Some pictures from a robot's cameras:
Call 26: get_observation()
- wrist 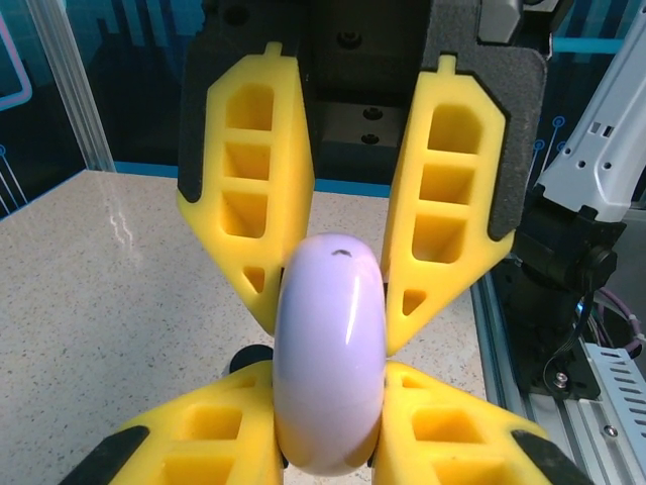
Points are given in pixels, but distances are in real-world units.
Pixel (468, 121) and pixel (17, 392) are 45.0 cm apart.
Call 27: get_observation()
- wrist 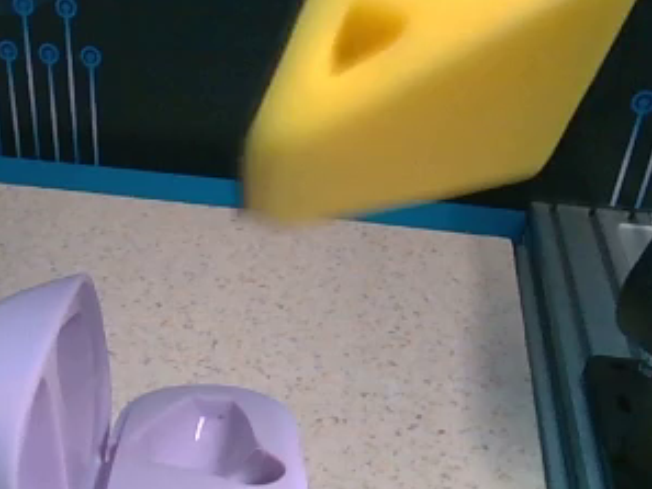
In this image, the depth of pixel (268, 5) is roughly 67.1 cm.
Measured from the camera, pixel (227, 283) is 58.4 cm away.
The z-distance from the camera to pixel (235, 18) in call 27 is 67.8 cm.
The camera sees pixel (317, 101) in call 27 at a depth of 7.2 cm.
